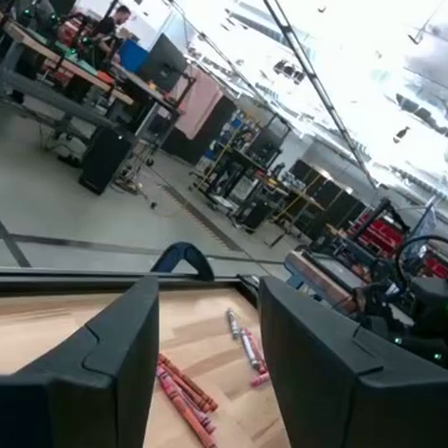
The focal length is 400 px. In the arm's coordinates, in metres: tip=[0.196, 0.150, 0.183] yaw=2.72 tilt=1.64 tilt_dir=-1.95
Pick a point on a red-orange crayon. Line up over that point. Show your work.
Red-orange crayon: at (169, 387)
Spot straight below the gripper: below the picture
Gap right in the picture ≈ 0.106 m
Gap up in the picture ≈ 0.252 m
Picture right, in the arm's axes = (cos(yaw), sin(yaw)) = (cos(2.72), sin(2.72)) = (-0.912, 0.409)
Picture up, in the arm's axes = (-sin(yaw), cos(yaw)) = (-0.409, -0.912)
Move = gap right × picture right + gap up × picture up = 0.106 × (-0.912, 0.409) + 0.252 × (-0.409, -0.912) = (-0.200, -0.186) m
Goal = tip + move = (0.196, 0.150) + (-0.200, -0.186) = (-0.004, -0.036) m
Distance to move = √((-0.200)² + (-0.186)²) = 0.273 m
Lined up already (within 0.02 m)? 0.273 ≥ 0.02, so no
